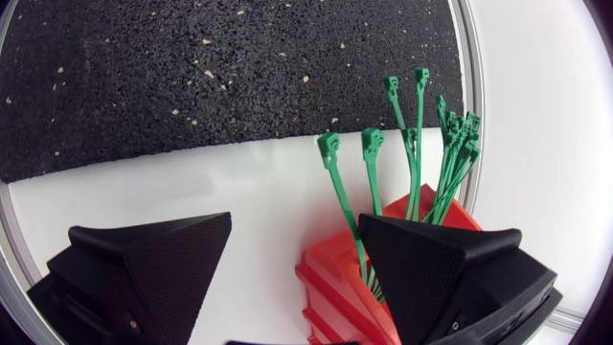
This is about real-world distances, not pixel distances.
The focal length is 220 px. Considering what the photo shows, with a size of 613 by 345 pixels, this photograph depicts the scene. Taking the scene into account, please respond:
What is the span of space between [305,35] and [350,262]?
154 mm

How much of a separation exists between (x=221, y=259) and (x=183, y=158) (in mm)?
79

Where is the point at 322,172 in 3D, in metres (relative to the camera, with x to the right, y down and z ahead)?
(0.020, 0.009, 0.176)

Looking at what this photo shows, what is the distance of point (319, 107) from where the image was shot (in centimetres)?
15.0

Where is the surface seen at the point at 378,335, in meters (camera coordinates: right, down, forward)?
(0.049, 0.105, 0.093)

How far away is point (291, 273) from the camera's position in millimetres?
180

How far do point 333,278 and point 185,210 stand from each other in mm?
109

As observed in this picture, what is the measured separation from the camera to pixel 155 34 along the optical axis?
8.9 centimetres

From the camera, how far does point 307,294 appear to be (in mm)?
191

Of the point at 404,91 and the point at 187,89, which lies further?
the point at 404,91

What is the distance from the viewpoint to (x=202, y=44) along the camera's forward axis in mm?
105

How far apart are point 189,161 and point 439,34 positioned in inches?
13.77

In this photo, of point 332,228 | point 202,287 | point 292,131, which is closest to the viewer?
point 202,287

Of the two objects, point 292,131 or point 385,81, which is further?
point 292,131

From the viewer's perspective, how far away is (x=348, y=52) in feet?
0.51

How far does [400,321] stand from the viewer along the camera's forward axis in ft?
0.20

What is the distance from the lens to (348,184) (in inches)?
7.56

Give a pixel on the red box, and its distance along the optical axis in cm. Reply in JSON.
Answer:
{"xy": [329, 278], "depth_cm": 13.8}
